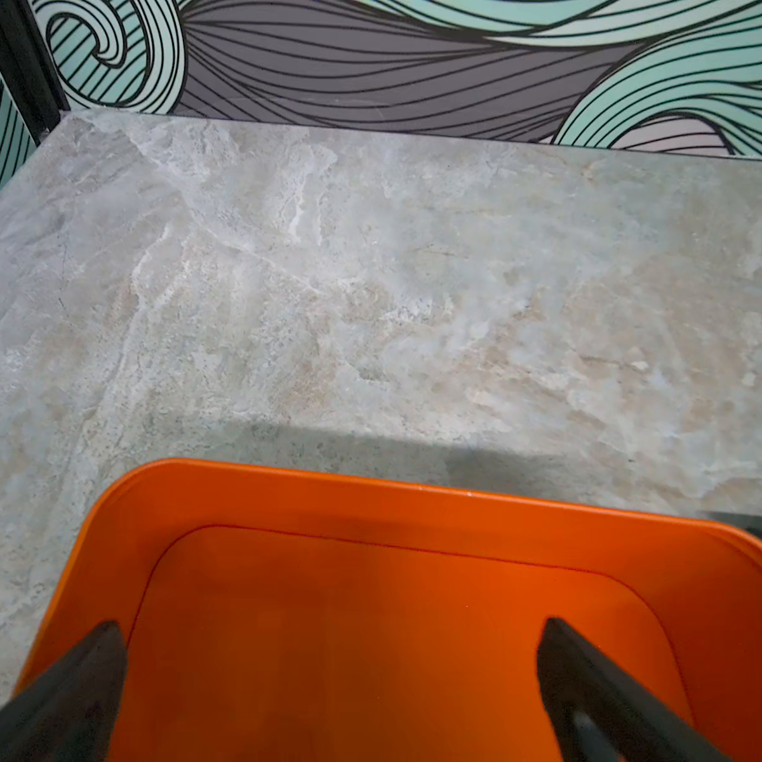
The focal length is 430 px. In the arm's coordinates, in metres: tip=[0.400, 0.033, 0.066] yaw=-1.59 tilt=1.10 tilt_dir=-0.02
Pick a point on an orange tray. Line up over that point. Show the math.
Orange tray: at (333, 612)
Where the gripper would land: (325, 670)
Error right in the picture: about 0.003 m
Error up in the picture: about 0.016 m
Picture right, in the arm's axes = (cos(yaw), sin(yaw)) = (cos(-1.59), sin(-1.59)) = (-0.019, -1.000)
Picture up, in the arm's axes = (-sin(yaw), cos(yaw)) = (1.000, -0.019)
Move = error right * picture right + error up * picture up = 0.003 * (-0.019, -1.000) + 0.016 * (1.000, -0.019) = (0.016, -0.003) m
New position = tip + move = (0.400, 0.033) + (0.016, -0.003) = (0.416, 0.030) m
Length of the move = sqrt(0.016^2 + (-0.003)^2) = 0.016 m
Already lined up (within 0.02 m)? 0.016 < 0.02, so yes
